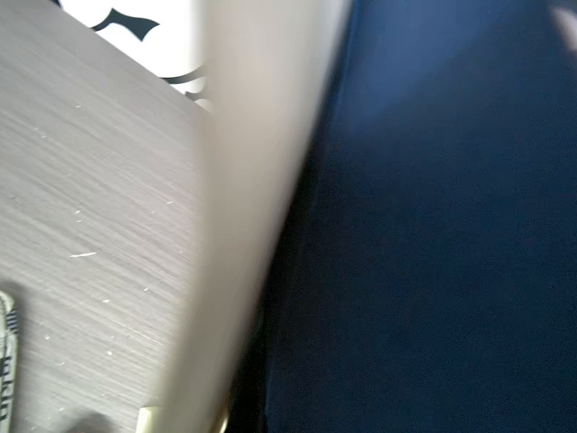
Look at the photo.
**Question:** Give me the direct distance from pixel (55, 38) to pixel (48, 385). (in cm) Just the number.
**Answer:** 50.8

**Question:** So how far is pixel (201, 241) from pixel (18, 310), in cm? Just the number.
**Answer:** 20.1

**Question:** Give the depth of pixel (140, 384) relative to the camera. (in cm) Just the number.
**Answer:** 25.0

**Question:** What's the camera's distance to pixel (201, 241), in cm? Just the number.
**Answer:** 35.3

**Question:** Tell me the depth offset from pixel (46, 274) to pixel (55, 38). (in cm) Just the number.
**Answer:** 14.2

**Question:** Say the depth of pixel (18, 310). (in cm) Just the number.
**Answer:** 22.9

